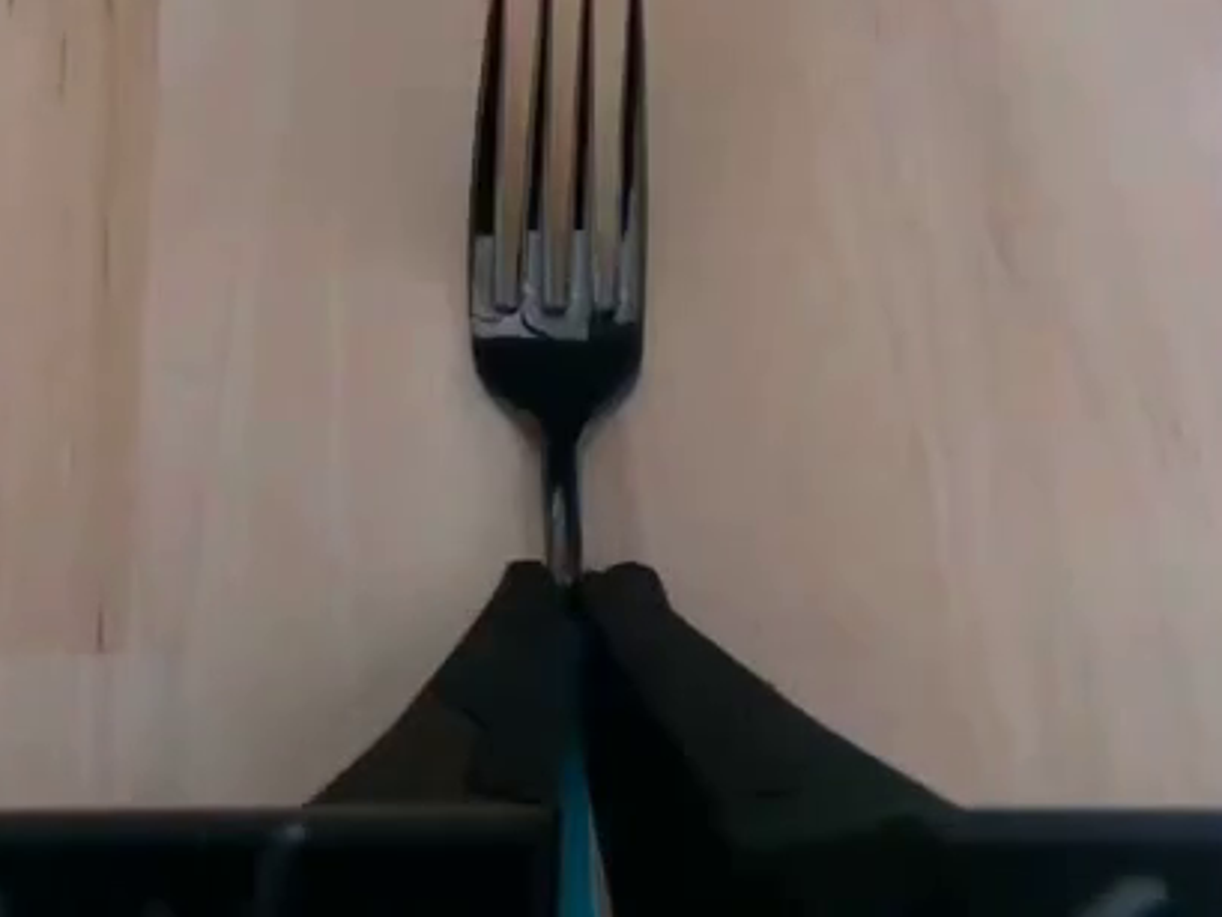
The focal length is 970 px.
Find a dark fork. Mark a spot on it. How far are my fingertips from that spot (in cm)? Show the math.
Where the fingertips would meet: pixel (583, 604), depth ≈ 10.9 cm
Dark fork: pixel (557, 315), depth ≈ 10.7 cm
Ahead = object depth - fingertip depth = 10.7 - 10.9 = -0.2 cm
Right of the fingertips ≈ -0.3 cm
Down from the fingertips ≈ -3.2 cm
Straight-line distance = √(ahead² + right² + down²) = √((-0.2)² + (-0.3)² + (-3.2)²) = 3.2 cm
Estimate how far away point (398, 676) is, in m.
0.099
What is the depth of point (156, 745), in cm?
9.6
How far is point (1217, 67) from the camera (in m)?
0.122
